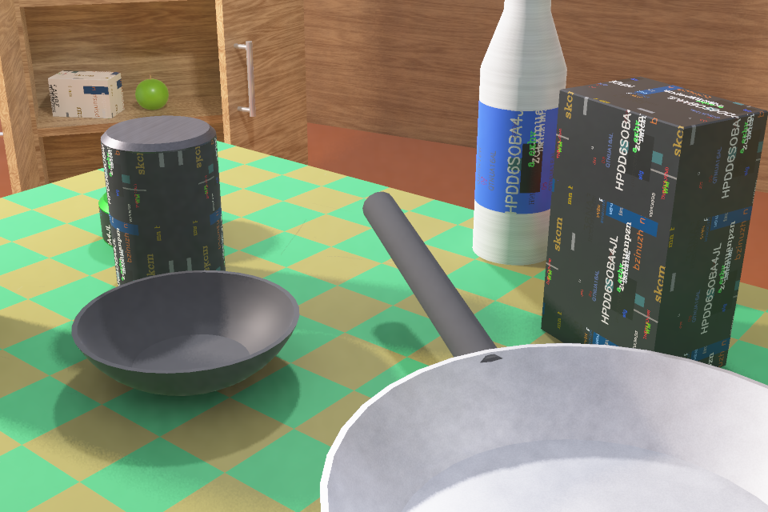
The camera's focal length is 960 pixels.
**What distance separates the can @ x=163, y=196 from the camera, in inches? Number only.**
24.0

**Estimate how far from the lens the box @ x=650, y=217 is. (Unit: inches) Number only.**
20.0

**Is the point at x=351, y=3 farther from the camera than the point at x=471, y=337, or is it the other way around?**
point at x=351, y=3

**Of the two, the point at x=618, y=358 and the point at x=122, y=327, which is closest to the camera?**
point at x=618, y=358

